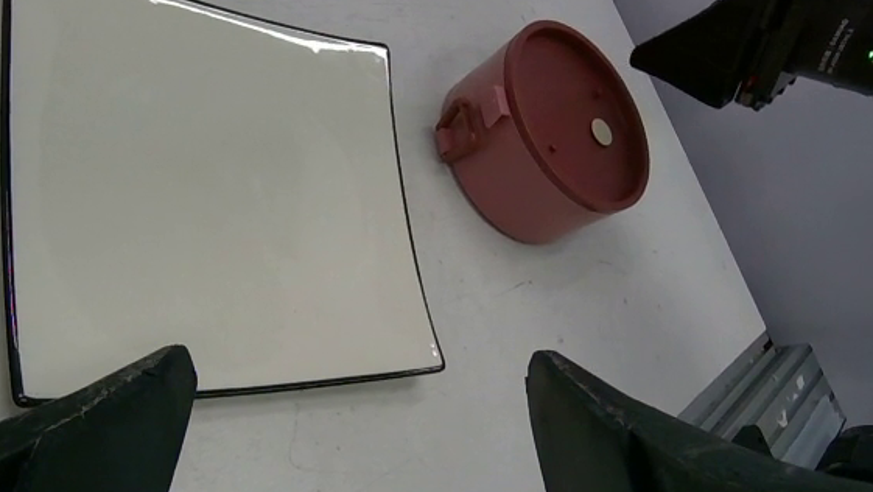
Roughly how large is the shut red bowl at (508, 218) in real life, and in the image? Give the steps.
Physical size ≈ 13.1 cm
Edge pixels: (491, 56), (596, 220)
Size in the image = √((596 − 491)² + (220 − 56)²) = 195 px
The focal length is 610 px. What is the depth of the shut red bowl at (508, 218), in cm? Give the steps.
Distance = focal length × physical size ÷ size in the image = 610 × 13.1 ÷ 195 = 41.0 cm
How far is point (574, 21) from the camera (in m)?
0.605
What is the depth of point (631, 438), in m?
0.089
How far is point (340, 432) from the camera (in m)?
0.327
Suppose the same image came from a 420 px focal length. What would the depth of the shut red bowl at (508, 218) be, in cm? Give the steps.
Distance = focal length × physical size ÷ size in the image = 420 × 13.1 ÷ 195 = 28.2 cm
